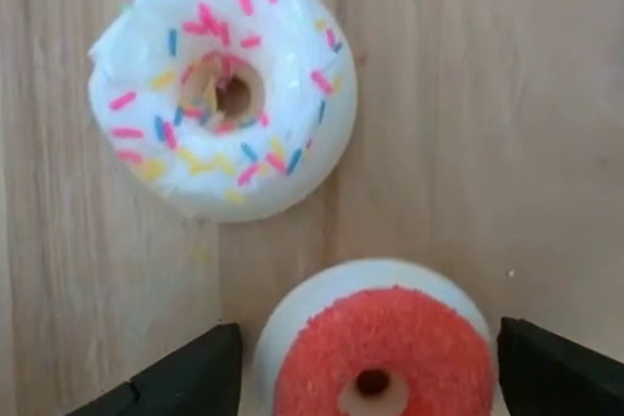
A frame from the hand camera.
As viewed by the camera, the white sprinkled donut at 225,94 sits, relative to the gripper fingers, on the left.
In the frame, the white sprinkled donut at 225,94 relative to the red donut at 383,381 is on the left.
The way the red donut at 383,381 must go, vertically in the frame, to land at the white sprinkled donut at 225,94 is up.
